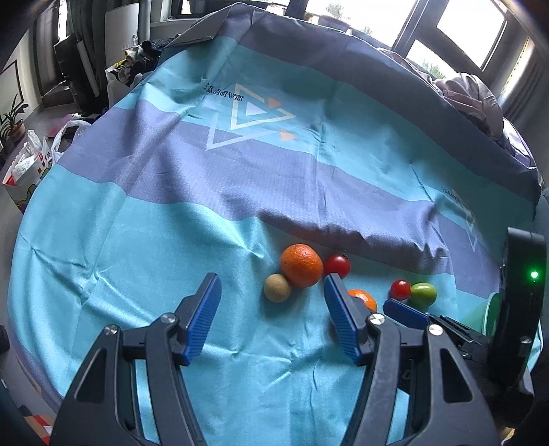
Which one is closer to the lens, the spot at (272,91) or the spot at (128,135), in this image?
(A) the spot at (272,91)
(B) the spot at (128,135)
(B) the spot at (128,135)

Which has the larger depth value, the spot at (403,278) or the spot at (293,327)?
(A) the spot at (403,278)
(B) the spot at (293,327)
(A) the spot at (403,278)

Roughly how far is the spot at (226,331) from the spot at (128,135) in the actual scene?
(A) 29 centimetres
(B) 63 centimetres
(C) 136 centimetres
(A) 29 centimetres

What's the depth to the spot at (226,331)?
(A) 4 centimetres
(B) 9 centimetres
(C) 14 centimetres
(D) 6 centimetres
(C) 14 centimetres

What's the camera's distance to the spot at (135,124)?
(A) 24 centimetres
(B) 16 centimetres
(A) 24 centimetres

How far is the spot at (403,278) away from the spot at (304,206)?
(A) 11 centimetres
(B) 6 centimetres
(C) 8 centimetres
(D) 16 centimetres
(D) 16 centimetres

